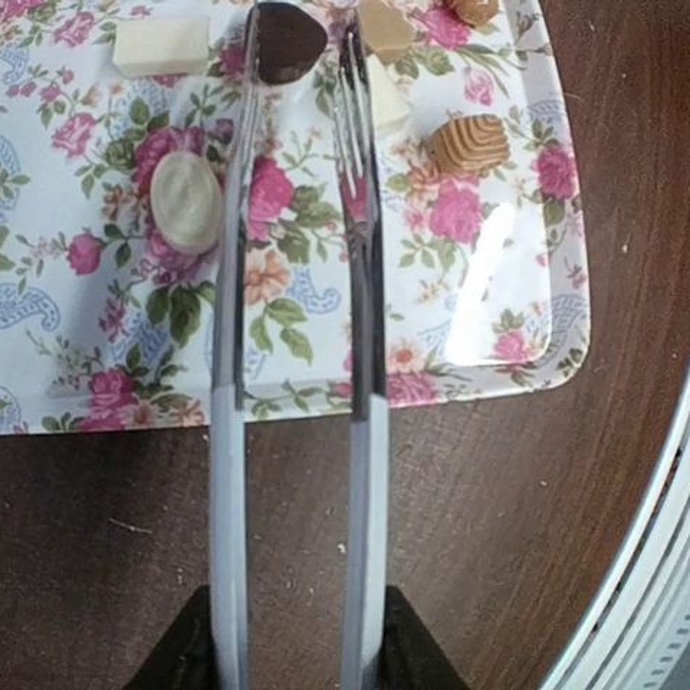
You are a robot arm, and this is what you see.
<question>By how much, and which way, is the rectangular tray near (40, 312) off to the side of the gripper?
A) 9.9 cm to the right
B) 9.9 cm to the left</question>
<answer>B</answer>
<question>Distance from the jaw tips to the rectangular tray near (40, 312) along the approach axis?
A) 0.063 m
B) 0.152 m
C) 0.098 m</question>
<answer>C</answer>
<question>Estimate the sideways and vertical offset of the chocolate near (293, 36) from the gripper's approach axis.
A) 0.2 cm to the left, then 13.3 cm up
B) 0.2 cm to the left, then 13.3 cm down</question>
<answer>A</answer>
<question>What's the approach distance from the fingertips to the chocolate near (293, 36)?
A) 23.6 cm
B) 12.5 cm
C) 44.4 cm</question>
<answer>B</answer>
